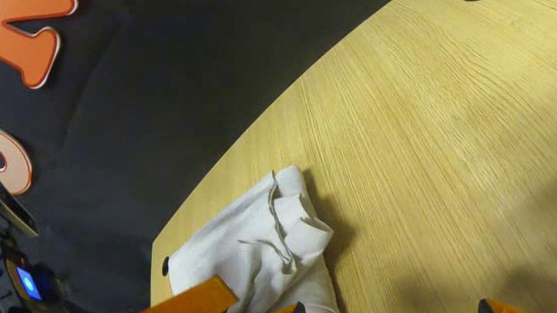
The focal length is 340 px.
(1) What distance is the spot at pixel (550,86) from the camera at?
Solution: ~185 mm
(2) So how far is the spot at pixel (485,310) from the spot at pixel (380,137)?
Solution: ~245 mm
(3) Estimate the distance that separates the spot at pixel (290,298) and the spot at pixel (511,191).
Solution: ~212 mm
(4) Judging from the image, how far is the spot at pixel (550,86) from the spot at pixel (545,170)?
Solution: ~85 mm
(5) Could you estimate how far the spot at pixel (485,310) is from the camera?
Solution: ~105 mm
